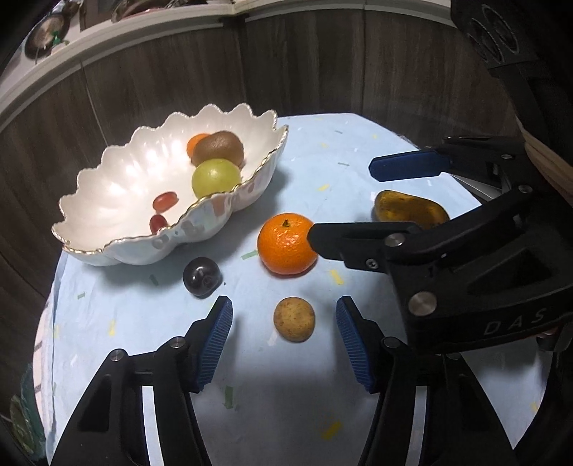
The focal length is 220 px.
Q: Seen from the camera, in which direction would pushing the yellow-brown fruit at [408, 212] sideways first bring it nearer to the dark plum: right or left?
A: Left
Q: Claim one: the kiwi sits left of the yellow-brown fruit at [408, 212]. Claim two: the kiwi sits right of the yellow-brown fruit at [408, 212]. Which claim is false, the second claim or the first claim?
A: The second claim
Q: If a radar at the camera scanned the scene, which of the small brown fruit at [294, 319] or the green fruit at [215, 176] would give the shorter echo delay?
A: The small brown fruit
